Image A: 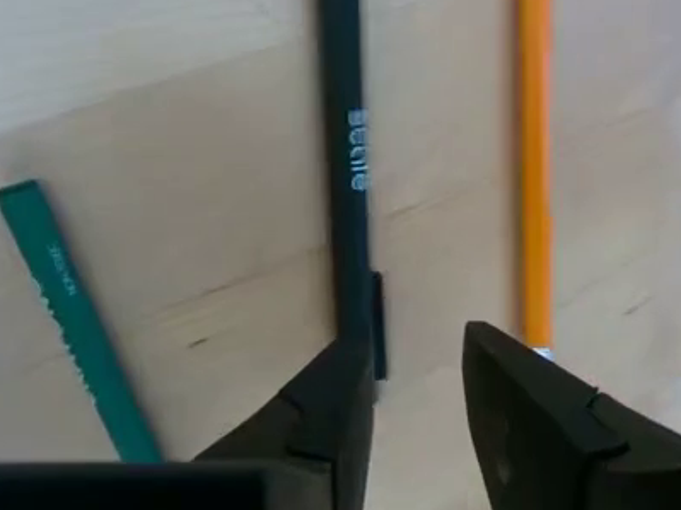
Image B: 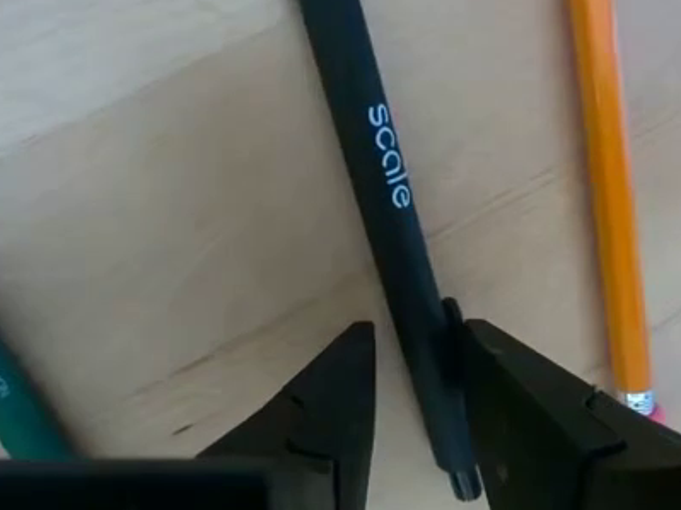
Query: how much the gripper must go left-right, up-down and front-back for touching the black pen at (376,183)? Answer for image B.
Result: 1 cm left, 3 cm up, 0 cm back
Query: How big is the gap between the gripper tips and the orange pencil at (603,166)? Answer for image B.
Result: 5 cm
